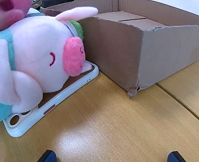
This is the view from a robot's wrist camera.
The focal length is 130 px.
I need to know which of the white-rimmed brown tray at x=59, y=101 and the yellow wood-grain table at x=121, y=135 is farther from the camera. The white-rimmed brown tray
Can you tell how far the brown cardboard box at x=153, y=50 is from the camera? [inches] 4.8 in
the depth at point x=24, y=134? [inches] 5.1 in
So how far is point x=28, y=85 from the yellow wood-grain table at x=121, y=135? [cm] 10.5 cm
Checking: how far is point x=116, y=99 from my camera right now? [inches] 6.3 in
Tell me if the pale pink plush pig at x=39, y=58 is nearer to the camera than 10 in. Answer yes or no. Yes
